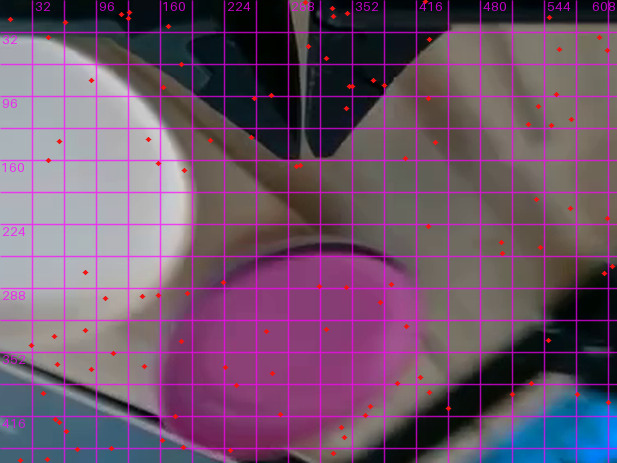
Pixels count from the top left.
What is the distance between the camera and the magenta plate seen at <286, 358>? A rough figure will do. About 16 in.
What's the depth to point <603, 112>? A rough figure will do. 17 in or so.
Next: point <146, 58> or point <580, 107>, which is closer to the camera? It's point <146, 58>.
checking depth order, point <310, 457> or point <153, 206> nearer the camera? Point <153, 206>.
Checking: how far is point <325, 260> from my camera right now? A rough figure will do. Approximately 14 in.
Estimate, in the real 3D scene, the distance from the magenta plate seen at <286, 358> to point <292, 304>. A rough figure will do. It's about 2 in.
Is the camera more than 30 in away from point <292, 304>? Nope
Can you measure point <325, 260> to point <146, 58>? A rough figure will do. Best guess: 11 in.
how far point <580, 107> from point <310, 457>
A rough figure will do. 19 in or so.
